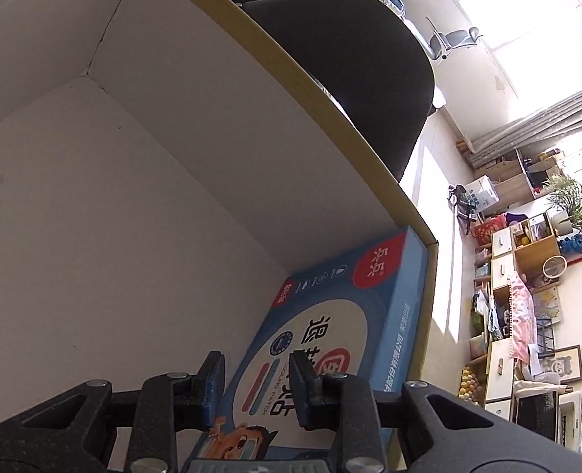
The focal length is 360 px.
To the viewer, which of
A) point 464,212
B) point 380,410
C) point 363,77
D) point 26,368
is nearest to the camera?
point 380,410

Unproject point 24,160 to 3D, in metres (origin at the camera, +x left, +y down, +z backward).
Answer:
(0.141, -0.045, -0.156)

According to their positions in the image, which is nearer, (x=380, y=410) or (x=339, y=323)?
(x=380, y=410)

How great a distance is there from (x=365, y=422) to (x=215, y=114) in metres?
0.17

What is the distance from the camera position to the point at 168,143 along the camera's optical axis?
0.720 feet

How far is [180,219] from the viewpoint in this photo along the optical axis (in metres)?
0.21

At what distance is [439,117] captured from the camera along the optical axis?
399.1 cm

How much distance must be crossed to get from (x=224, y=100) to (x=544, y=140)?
15.638ft

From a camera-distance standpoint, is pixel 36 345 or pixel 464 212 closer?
pixel 36 345

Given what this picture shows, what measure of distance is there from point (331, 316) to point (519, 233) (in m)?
3.30

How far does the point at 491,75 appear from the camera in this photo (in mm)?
3552

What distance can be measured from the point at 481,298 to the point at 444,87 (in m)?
2.63

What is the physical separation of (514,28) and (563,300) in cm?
302.1

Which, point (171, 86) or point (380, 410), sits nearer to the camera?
point (380, 410)

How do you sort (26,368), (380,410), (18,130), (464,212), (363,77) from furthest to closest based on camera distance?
(464,212), (363,77), (18,130), (26,368), (380,410)

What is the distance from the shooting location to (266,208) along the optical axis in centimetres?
22.9

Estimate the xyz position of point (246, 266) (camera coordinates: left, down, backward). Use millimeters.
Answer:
(29, 19, -234)

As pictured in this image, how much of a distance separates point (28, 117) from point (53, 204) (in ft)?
0.20

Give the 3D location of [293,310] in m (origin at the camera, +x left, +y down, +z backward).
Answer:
(-0.002, 0.043, -0.211)

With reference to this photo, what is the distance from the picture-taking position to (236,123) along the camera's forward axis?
19.6 centimetres

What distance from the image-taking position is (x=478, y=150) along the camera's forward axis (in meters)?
4.04

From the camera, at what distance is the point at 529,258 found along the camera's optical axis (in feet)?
8.33

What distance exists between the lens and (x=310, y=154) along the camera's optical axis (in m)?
0.19
